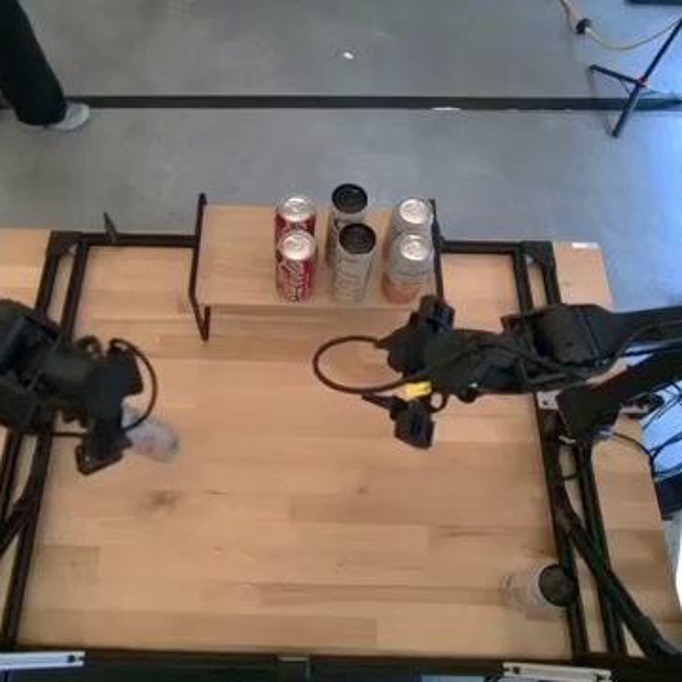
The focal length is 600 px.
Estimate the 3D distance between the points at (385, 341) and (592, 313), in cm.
25.0
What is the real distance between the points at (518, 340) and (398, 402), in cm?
16.3
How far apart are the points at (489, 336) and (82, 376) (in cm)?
39.5
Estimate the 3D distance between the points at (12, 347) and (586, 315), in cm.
57.0
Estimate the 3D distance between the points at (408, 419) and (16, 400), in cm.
58.9
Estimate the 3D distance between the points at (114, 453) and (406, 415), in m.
0.336
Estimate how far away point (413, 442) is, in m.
0.678
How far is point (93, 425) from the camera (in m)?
0.724
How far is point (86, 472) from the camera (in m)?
0.700
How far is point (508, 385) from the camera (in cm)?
62.5
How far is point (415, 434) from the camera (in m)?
0.674
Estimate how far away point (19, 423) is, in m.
0.923
